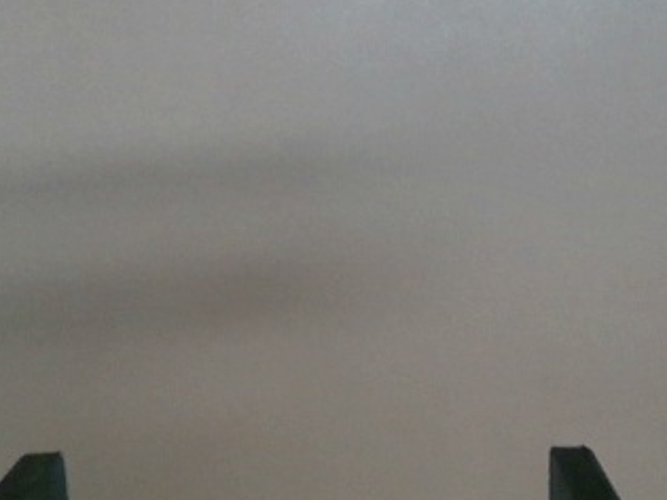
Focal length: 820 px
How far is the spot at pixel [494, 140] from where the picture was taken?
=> 24 inches
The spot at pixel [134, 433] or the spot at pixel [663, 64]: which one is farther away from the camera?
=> the spot at pixel [134, 433]
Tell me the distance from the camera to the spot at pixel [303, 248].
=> 25 inches
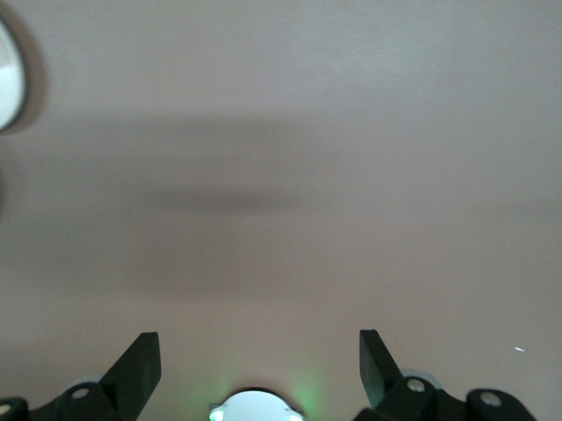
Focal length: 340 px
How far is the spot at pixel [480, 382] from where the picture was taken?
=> 26 inches
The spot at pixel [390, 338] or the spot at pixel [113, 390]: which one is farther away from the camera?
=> the spot at pixel [390, 338]
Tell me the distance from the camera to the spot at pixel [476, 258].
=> 22 inches
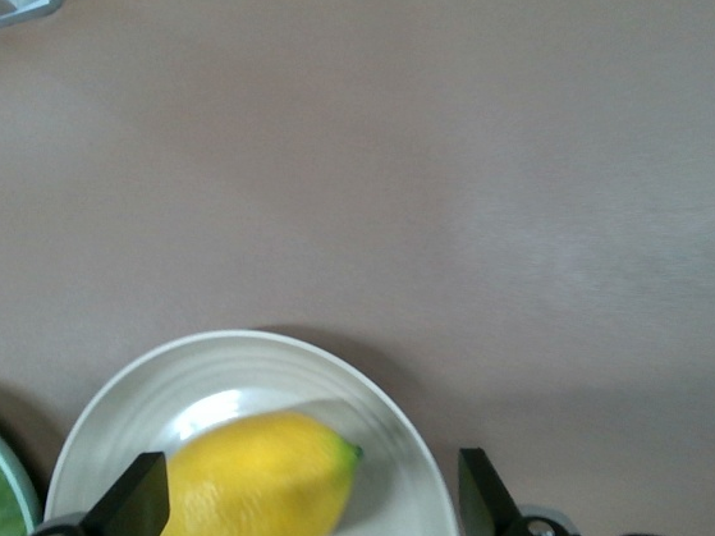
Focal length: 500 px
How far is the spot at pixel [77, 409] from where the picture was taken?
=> 10 inches
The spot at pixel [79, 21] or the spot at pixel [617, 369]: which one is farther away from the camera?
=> the spot at pixel [79, 21]
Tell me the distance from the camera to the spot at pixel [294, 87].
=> 10 inches
